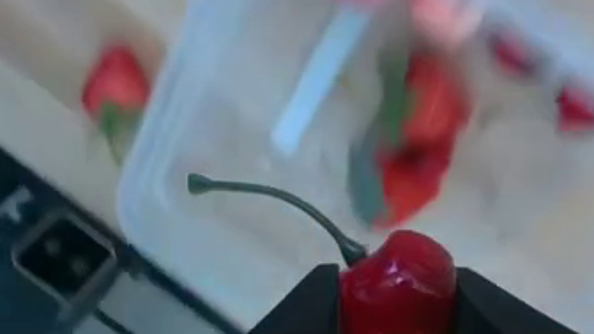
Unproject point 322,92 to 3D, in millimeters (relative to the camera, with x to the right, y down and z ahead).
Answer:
(12, -33, 259)

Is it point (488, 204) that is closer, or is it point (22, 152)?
point (488, 204)

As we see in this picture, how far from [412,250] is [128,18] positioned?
0.749 ft

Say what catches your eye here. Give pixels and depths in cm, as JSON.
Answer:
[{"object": "red cherry", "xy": [398, 301], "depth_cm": 9.6}]

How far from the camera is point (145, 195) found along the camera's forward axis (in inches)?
13.59

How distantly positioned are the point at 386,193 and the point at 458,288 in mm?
175

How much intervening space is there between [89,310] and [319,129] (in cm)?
18.4

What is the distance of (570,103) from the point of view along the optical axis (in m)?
0.22

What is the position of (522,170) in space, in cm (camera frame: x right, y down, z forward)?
(9.7, 0.1, 23.8)

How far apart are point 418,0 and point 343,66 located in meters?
0.05

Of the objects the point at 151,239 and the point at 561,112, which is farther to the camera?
the point at 151,239

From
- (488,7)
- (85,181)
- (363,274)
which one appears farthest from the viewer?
(85,181)

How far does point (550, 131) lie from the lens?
22.4 cm

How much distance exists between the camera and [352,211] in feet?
0.95

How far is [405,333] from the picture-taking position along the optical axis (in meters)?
0.10

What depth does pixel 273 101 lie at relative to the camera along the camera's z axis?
284 mm

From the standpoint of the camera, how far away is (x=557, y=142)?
0.23 meters

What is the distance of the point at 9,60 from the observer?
1.050 ft
